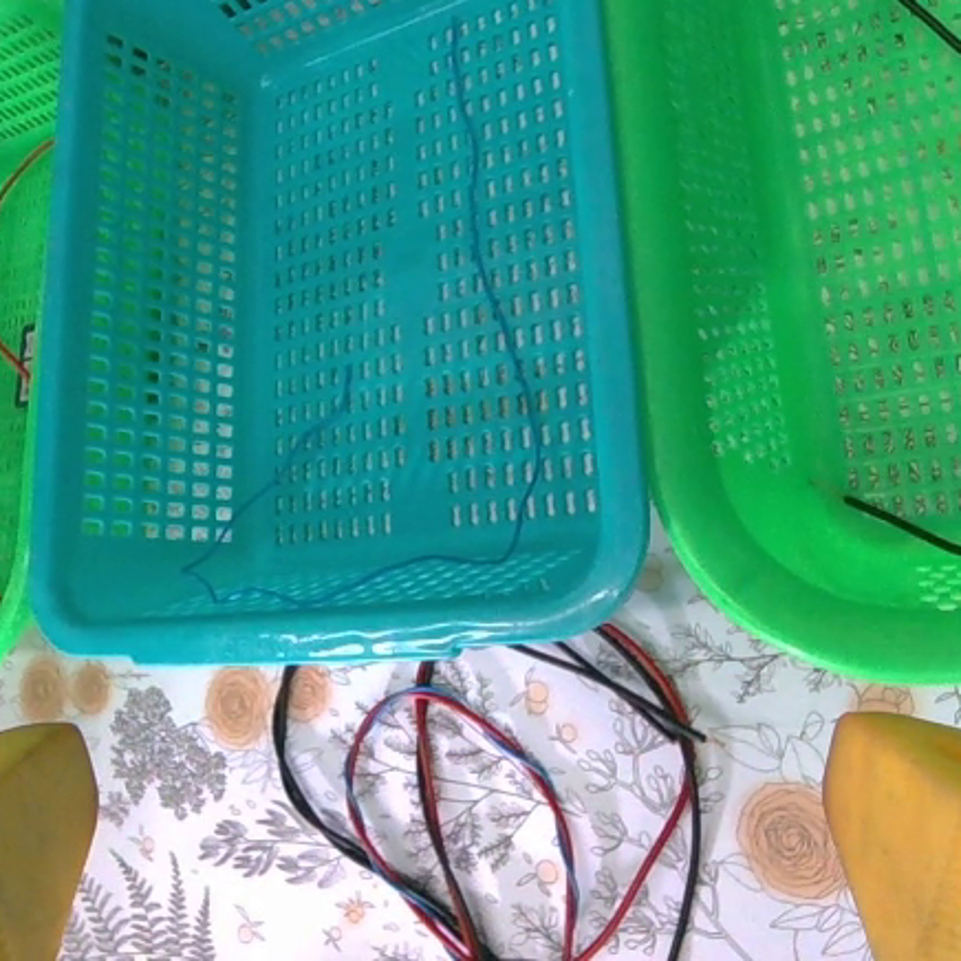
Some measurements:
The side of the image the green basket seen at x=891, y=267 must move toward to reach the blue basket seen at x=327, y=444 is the left.
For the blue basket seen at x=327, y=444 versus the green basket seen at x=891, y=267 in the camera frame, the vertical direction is down.
